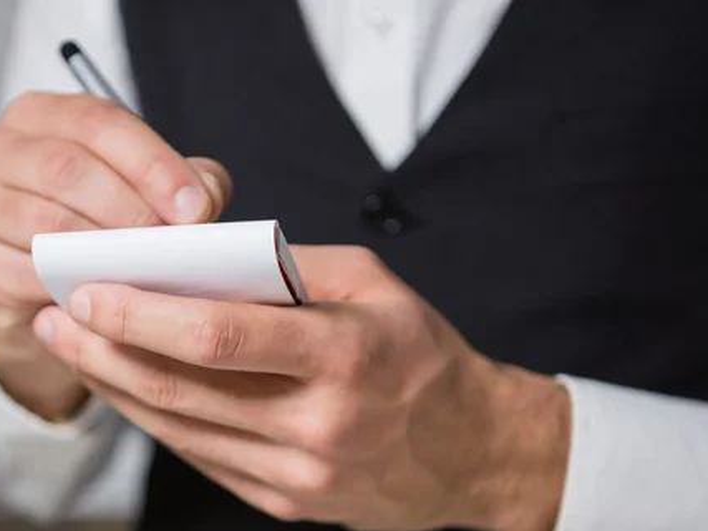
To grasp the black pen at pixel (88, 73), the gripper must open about 0.9 centimeters.
